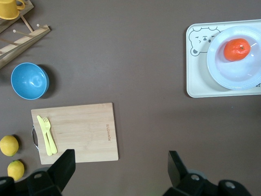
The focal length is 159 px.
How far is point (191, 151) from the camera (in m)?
0.638
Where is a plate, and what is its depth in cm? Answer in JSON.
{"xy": [236, 76], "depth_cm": 58.7}
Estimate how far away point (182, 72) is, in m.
0.596
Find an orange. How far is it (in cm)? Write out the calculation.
Position in the image: (237, 49)
Edges: (235, 39), (238, 60)
Apparent size = √((238 - 235)² + (60 - 39)²) = 21 px
Actual size ≈ 7.3 cm
Depth = focal length · actual size / apparent size = 159 · 7.3 / 21 = 55.3 cm
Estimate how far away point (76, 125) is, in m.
0.630
